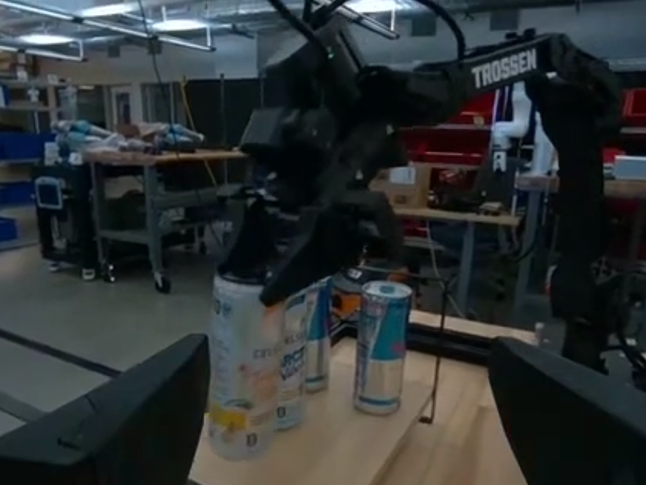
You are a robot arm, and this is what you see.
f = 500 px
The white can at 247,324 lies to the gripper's left.
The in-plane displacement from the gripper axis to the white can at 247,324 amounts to 6 centimetres left and 11 centimetres down.
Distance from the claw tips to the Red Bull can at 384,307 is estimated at 40 centimetres.
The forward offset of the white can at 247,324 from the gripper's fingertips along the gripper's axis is 25 centimetres.
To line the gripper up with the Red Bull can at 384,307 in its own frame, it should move 6 centimetres right and 14 centimetres down.
